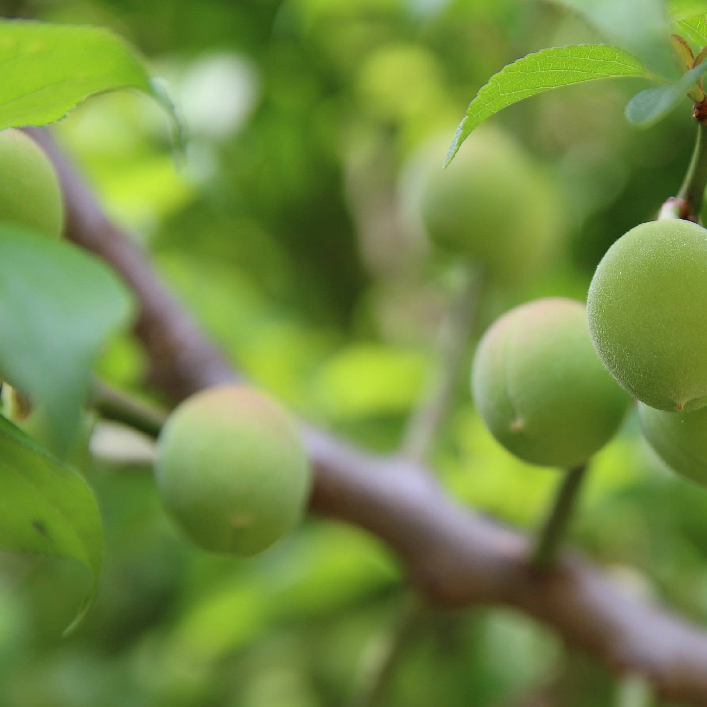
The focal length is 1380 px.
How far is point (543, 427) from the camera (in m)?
0.29
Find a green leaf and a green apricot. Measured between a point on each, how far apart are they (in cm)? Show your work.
Green leaf: at (545, 79), depth ~ 25.1 cm
Green apricot: at (671, 314), depth ~ 25.3 cm
Difference across the image ~ 4.9 cm
Depth difference = 25.3 - 25.1 = 0.2 cm
Straight-line distance = sqrt(difference across the image**2 + depth difference**2) = sqrt(4.9**2 + 0.2**2) = 4.9 cm
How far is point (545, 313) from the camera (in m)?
0.31
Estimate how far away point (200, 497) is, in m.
0.33
